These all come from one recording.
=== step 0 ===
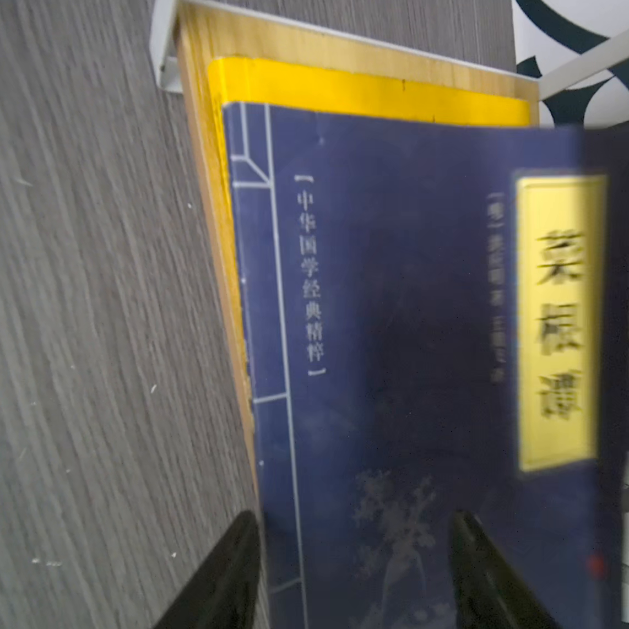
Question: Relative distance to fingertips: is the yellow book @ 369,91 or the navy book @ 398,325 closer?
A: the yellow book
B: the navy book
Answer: B

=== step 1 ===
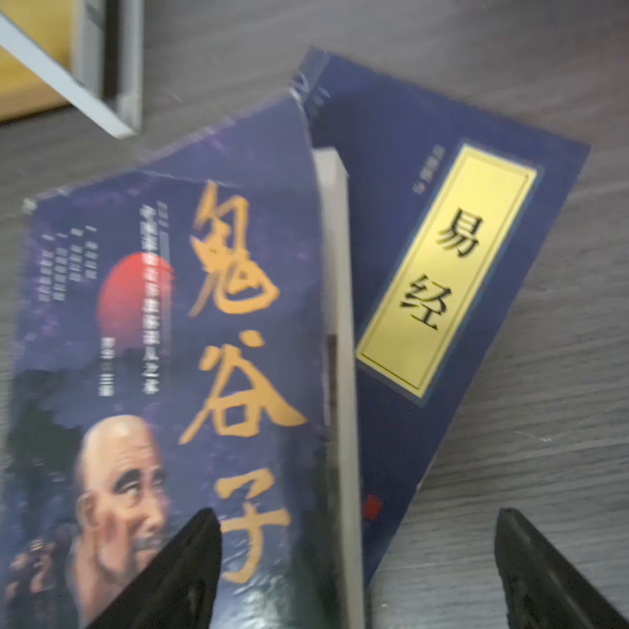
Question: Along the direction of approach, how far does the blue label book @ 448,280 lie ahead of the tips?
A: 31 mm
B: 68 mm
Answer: B

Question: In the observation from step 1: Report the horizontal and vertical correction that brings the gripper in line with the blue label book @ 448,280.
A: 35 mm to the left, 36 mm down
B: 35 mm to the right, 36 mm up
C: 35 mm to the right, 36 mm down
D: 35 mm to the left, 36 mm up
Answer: B

